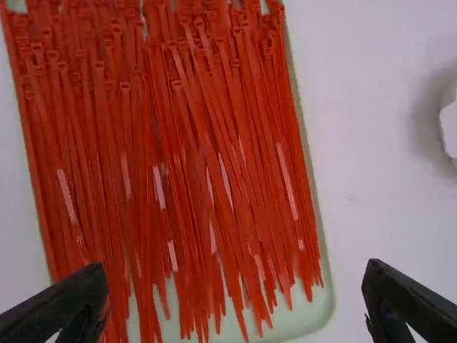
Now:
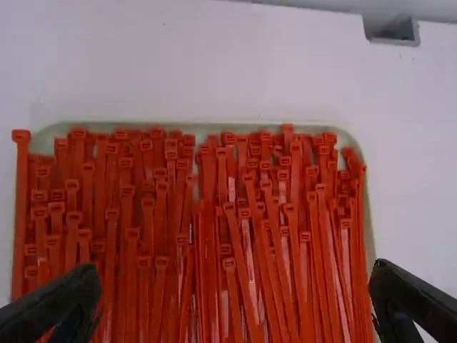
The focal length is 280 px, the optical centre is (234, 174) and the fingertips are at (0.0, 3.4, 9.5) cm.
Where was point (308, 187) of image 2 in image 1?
[234, 24]
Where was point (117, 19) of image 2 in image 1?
out of view
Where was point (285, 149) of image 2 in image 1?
out of view
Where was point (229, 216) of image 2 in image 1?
[173, 51]
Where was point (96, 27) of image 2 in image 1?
out of view
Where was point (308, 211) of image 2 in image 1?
[236, 43]
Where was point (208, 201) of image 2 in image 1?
[154, 39]
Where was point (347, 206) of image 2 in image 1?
[269, 37]
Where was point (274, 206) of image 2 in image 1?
[207, 40]
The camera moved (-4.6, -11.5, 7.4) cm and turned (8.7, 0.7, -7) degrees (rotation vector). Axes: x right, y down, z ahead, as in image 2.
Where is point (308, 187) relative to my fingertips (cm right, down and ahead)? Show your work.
In image 1: (234, 24)
Lens distortion: small
Without the rotation = (234, 24) rotated by (-8.7, -0.7, 7) degrees = (245, 76)
Parallax in y = 76 - 187 = -111 px
Pixels from centre = 76 - 174 = -98 px
Depth = (focal length * move down - pixels from centre * move ahead) / parallax = (280 * (-11.5) - (-98) * 7.4) / (-111) = (-3220 - (-725.2)) / (-111) = -2494.8 / (-111) = 22.5 cm
Right of the camera = (x - centre x) * depth / focal length = (308 - 234) * 22.5 / 280 = 5.9 cm
Down from the camera = (y - centre y) * depth / focal length = (187 - 174) * 22.5 / 280 = 1.0 cm
From the fingertips = (right, down, depth) - fingertips = (5.9, 1.0, 22.5) - (0.0, 3.4, 9.5) = (5.9, -2.4, 13.0) cm
Between the fingers? no
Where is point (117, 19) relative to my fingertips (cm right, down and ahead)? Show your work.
In image 1: out of view, so can't triangulate
Depth by eye ~ 22.5 cm
Right of the camera ~ -9.6 cm
Down from the camera ~ -12.6 cm
From the fingertips = (right, down, depth) - fingertips = (-9.6, -12.6, 22.5) - (0.0, 3.4, 9.5) = (-9.6, -16.0, 13.0) cm
Between the fingers? no
